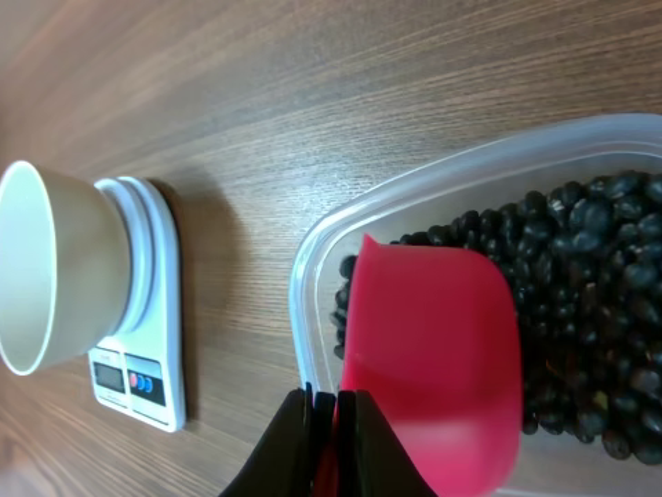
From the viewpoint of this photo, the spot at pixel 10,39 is 64 cm away.
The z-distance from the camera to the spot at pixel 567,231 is 16 cm.
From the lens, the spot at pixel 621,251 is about 14 cm away.
